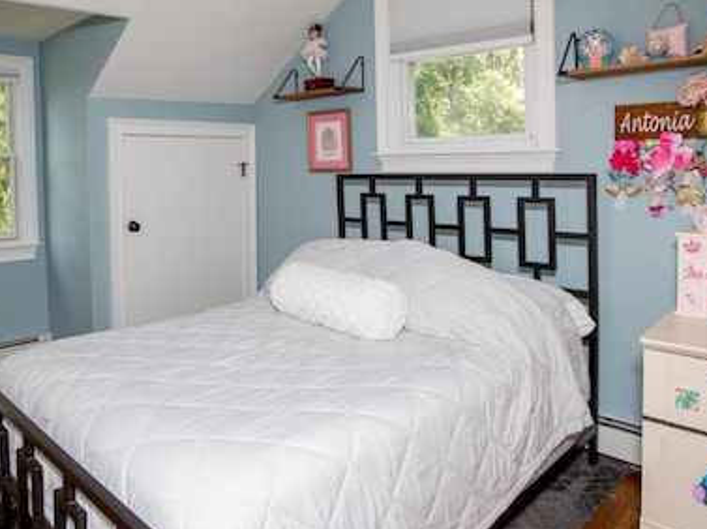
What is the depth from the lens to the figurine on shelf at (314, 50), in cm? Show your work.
Edges: (322, 26), (309, 72)
Physical size across the view: about 27.3 cm
Apparent size = sqrt((322 - 309)^2 + (72 - 26)^2) = 48 px
Focal length: about 610 px
Distance from the camera = focal length * physical size / apparent size = 610 * 27.3 / 48 = 346.9 cm
